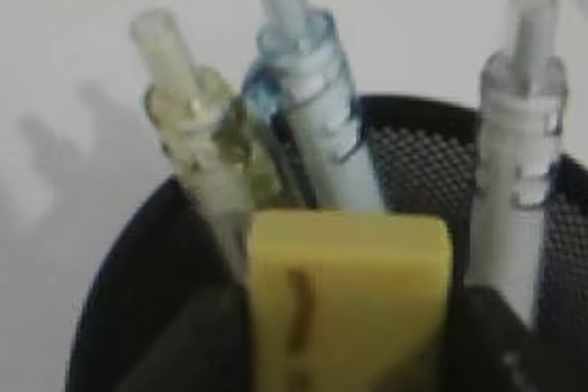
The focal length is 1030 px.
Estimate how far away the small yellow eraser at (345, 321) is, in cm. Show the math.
True size ≈ 1.9 cm
Edges: (253, 321), (441, 321)
Size in pixels = 441 - 253 = 188 px
Distance from the camera = focal length * true size / size in pixels = 1030 * 1.9 / 188 = 10.4 cm
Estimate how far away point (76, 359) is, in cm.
13.6
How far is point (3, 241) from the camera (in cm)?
24.1
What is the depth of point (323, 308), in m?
0.104
